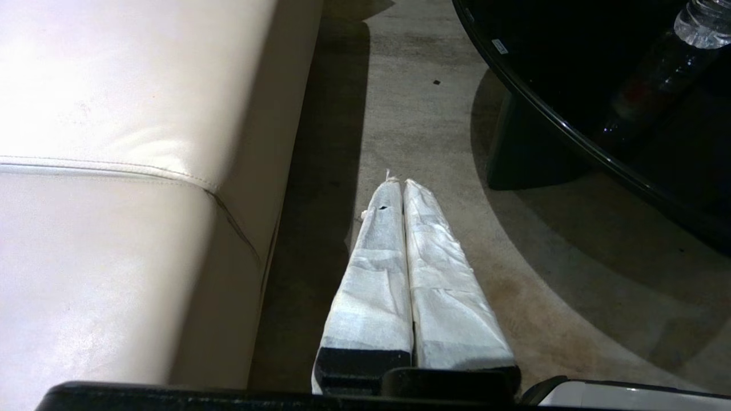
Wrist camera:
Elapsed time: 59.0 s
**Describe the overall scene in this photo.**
The camera looks down past two gripper fingers wrapped in whitish material towards a grey-brown floor. A cream padded seat with stitched seams is on the left, and a glossy black table with a rounded edge is on the right. A clear bottle stands on the table near the top right corner.

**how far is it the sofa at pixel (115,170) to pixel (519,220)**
745 mm.

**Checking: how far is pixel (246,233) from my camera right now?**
445 mm.

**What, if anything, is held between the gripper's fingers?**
Nothing

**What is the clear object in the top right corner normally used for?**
Holding a drink

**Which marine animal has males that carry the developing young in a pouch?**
The seahorse

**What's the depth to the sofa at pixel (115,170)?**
344 mm.

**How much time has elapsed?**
The elapsed time is 59.0 s.

